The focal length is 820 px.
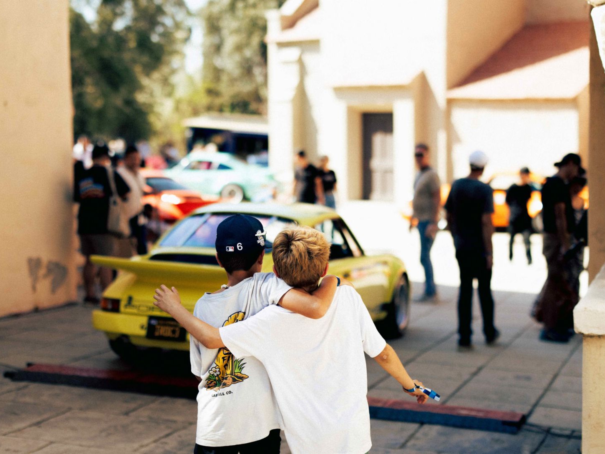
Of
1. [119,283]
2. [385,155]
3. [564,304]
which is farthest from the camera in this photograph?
[385,155]

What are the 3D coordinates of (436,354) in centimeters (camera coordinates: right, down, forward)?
(128, 122, 783)

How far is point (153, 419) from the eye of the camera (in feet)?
19.1

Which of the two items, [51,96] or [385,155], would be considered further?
[385,155]

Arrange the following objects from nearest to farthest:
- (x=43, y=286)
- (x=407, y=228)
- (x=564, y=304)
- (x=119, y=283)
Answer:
(x=119, y=283), (x=564, y=304), (x=43, y=286), (x=407, y=228)

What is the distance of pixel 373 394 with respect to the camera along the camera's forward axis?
647 cm

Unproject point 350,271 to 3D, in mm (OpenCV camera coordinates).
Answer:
(449, 419, 7696)

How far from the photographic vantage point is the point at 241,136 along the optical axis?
126 ft

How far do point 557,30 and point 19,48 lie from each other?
758 inches

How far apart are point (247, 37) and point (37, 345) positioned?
1599 inches

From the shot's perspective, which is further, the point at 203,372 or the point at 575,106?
the point at 575,106

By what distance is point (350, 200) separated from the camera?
24.6 m

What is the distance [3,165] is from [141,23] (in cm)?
3197

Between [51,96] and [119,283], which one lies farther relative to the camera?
[51,96]

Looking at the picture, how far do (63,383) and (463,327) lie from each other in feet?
12.4

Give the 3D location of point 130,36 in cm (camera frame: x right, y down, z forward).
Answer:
(-819, -909, 3898)

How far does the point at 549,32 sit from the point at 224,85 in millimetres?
27292

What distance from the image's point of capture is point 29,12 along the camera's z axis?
943cm

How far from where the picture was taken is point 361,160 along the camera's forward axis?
24864mm

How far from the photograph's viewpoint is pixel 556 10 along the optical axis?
25096 millimetres

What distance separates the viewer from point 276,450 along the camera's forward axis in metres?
3.28

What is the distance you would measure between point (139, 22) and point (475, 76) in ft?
68.4

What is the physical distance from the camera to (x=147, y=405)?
6173 millimetres
